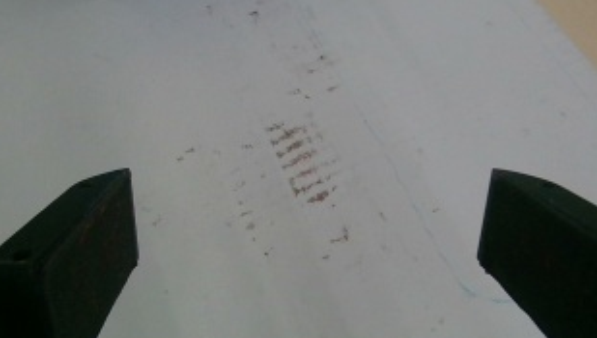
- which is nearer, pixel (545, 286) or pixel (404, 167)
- Looks like pixel (545, 286).
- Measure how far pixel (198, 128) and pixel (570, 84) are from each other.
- Just about 31 cm.
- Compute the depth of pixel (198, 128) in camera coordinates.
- 33 cm from the camera.
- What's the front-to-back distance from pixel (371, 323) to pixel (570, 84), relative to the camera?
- Pixel (570, 84) sits 8 cm further back.
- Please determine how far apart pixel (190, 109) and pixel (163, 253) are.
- roughly 12 cm
